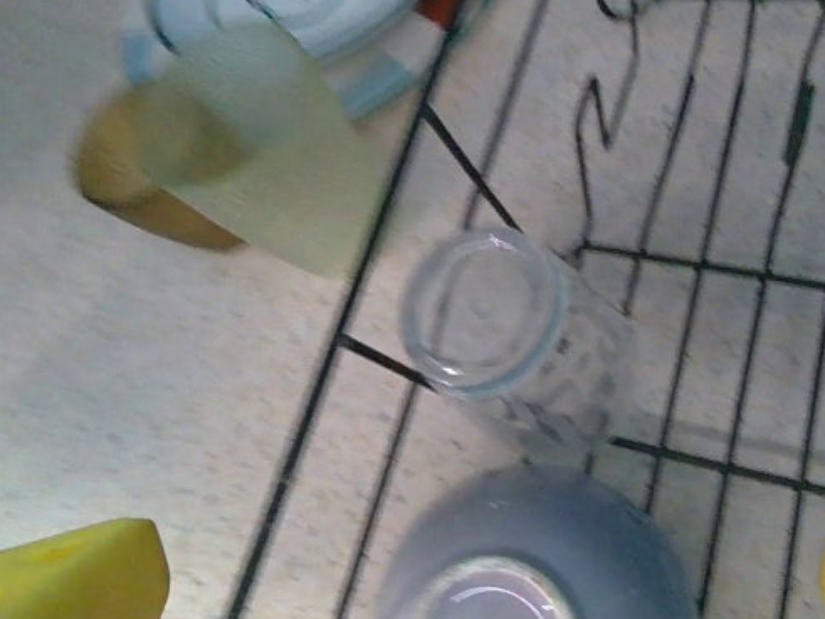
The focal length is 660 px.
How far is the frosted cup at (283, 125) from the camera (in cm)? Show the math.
Physical span: about 7.4 cm
Opposite edges: (218, 224), (320, 72)
Span in pixels = sqrt((320 - 218)^2 + (224 - 72)^2) = 183 px
Depth = focal length * physical span / span in pixels = 660 * 7.4 / 183 = 26.7 cm
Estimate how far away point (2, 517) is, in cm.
35.1
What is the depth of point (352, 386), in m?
0.32
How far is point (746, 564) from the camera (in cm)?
25.2
